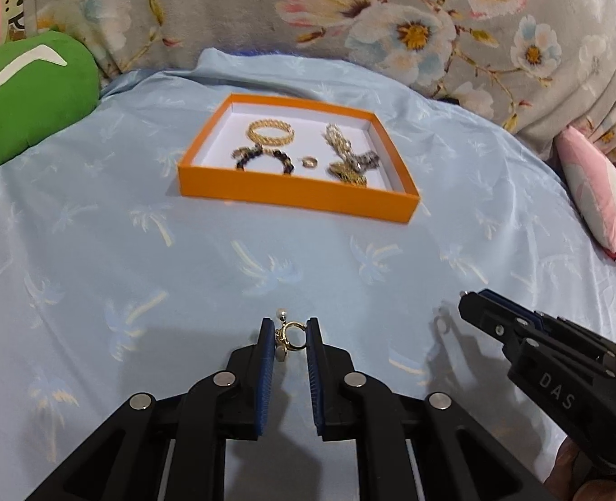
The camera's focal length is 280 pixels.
Prompt: How far back from the lens is the surface at (x=392, y=155)? Give it in centimeters. Round it.
Response: 29 centimetres.

Prompt: How far back from the lens is the surface at (x=196, y=188)? Give it in centimeters. Round it.
Response: 21 centimetres.

Prompt: How far back from the lens is the surface at (x=94, y=105)? Give it in centimeters. Round it.
Response: 35 centimetres.

Prompt: How far back from the lens is the surface at (x=413, y=172)? Give it in centimeters. Round it.
Response: 32 centimetres.

Prompt: How far back from the lens is the surface at (x=211, y=398)? Give it in centimeters. Round it.
Response: 6 centimetres.

Prompt: How far back from the lens is the surface at (x=362, y=406)? Give it in centimeters. Round it.
Response: 7 centimetres.

